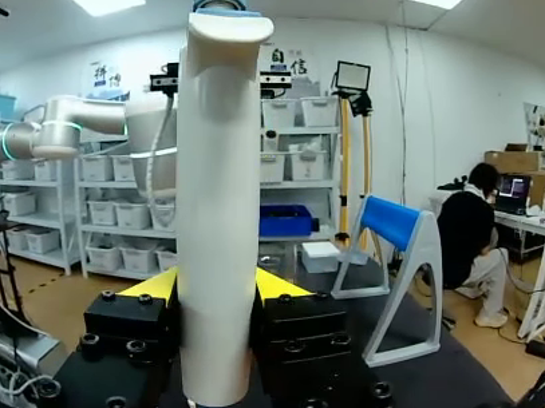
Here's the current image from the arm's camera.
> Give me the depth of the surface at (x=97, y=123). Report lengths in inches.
around 26.3 in
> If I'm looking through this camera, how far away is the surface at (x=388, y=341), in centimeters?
around 48.9 cm
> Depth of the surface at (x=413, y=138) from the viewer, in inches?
around 106.8 in
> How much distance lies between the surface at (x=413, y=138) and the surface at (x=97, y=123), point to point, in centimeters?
around 291.1 cm
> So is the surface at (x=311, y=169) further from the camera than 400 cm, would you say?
no
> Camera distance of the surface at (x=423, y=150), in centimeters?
around 273.2 cm
